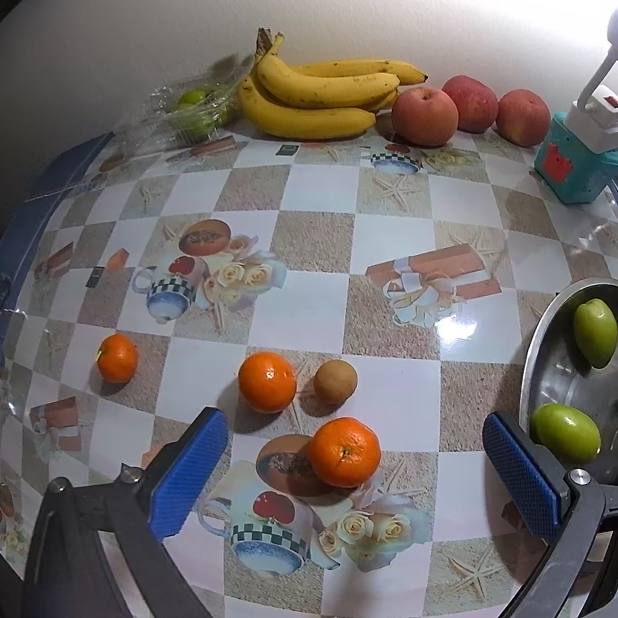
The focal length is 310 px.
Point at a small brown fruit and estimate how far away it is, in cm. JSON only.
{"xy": [336, 383], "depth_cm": 17.6}
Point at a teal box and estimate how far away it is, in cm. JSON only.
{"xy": [578, 167], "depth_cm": 22.5}
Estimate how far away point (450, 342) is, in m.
0.208
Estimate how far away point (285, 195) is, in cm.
26.0
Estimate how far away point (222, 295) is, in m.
0.222
